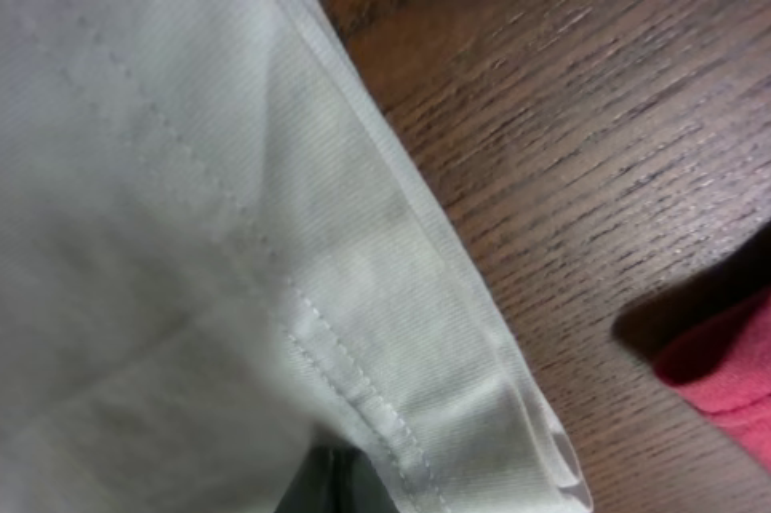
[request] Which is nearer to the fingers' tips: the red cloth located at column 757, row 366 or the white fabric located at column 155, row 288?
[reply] The white fabric.
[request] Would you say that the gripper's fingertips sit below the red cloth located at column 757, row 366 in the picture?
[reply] Yes.
